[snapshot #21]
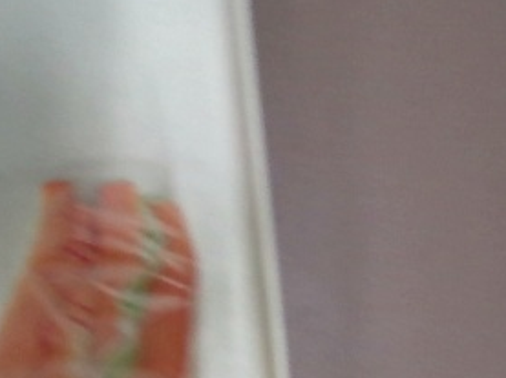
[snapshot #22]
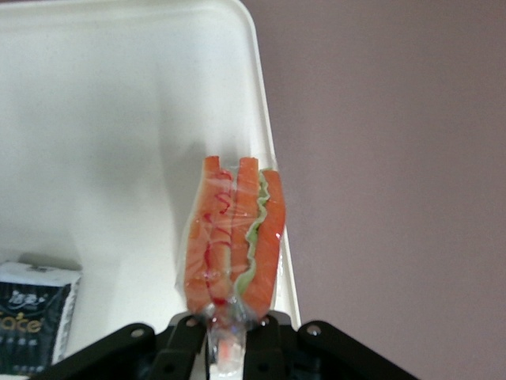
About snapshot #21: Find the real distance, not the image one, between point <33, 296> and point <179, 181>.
about 6.6 centimeters
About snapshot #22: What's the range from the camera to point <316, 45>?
about 25.2 centimeters
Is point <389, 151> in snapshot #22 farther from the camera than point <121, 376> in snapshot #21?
yes
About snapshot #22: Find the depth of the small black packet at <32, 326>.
about 21.2 centimeters
